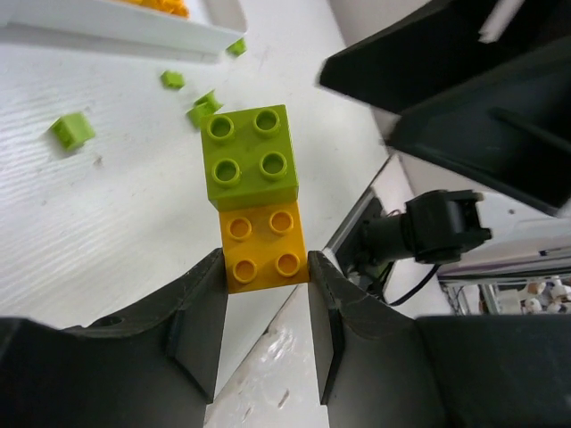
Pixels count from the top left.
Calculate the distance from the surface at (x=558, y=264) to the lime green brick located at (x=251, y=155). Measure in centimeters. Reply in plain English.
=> 77.9 cm
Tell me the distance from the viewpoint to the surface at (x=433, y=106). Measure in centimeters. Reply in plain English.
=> Its depth is about 11.3 cm.
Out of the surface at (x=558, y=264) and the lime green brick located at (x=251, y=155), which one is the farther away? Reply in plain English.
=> The more distant is the surface at (x=558, y=264).
